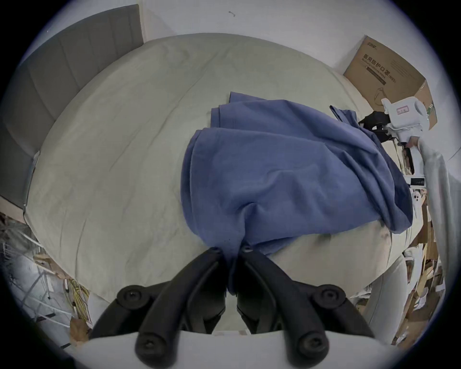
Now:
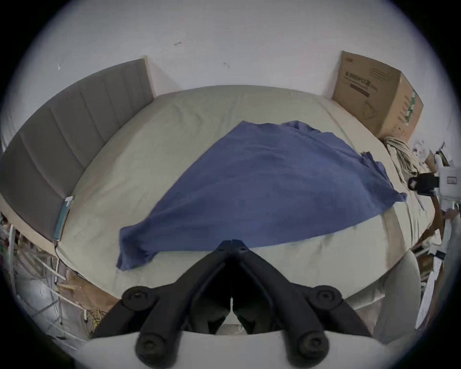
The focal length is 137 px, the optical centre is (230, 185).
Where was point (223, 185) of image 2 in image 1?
moved
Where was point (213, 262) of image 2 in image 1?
on the gripper
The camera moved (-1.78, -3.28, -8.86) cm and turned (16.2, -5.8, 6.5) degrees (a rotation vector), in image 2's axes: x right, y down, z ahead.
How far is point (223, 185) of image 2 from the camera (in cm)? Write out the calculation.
Same point in image 1: it moved, so can't triangulate
Estimated depth ≈ 24.7 cm
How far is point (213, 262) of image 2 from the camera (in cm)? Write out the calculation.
Same point in image 1: it moves with the camera, so can't triangulate
Estimated depth ≈ 7.7 cm
